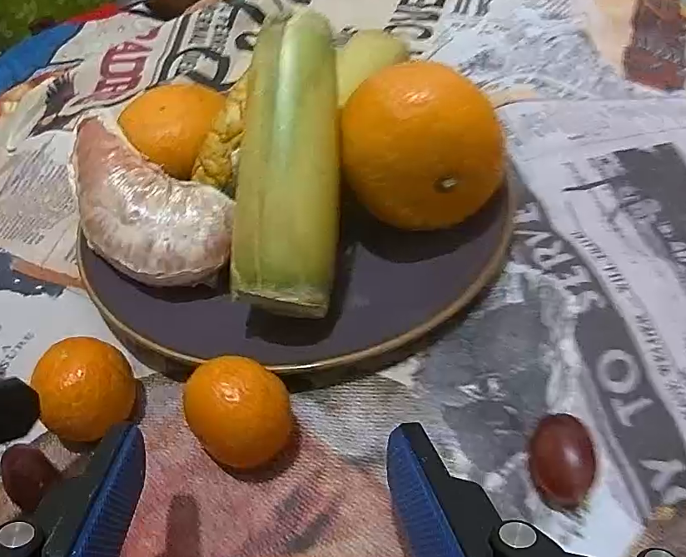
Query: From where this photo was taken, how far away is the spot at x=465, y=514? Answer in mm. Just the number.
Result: 84
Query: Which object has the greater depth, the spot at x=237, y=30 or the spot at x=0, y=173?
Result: spot at x=237, y=30
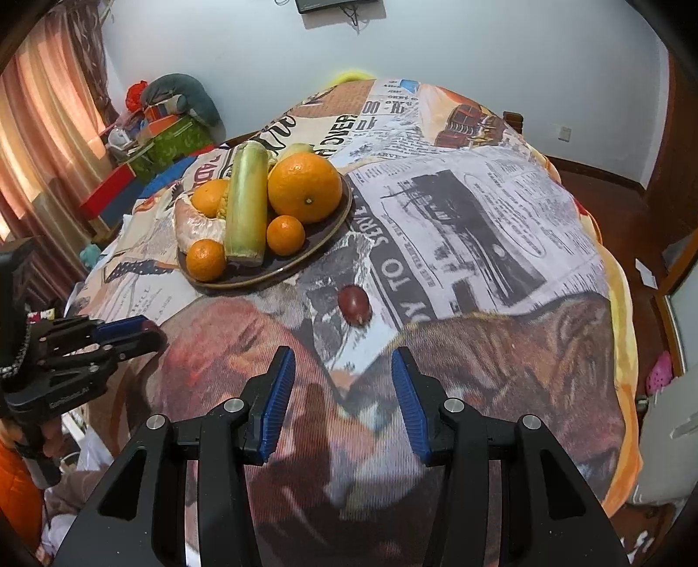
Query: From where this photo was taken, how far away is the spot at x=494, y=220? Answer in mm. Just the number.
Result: 229
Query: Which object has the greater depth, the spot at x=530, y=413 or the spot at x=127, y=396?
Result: spot at x=127, y=396
